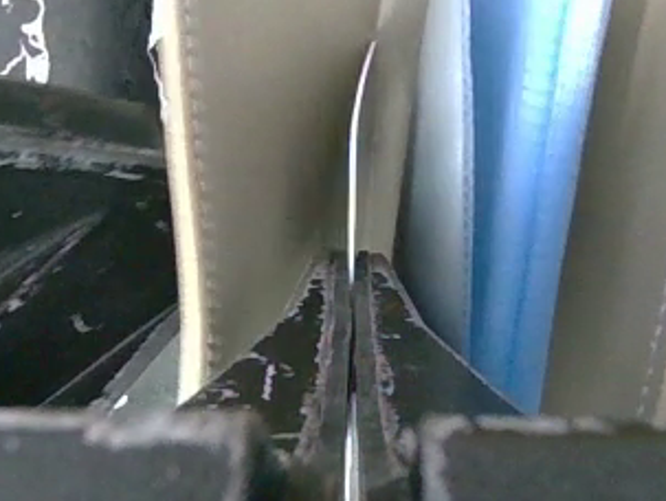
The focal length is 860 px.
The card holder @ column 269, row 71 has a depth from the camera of 122mm.
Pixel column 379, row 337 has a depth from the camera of 106mm.
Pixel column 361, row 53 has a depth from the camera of 149mm.
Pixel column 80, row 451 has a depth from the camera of 35mm.
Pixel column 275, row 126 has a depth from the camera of 128mm.
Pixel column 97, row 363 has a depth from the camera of 136mm.
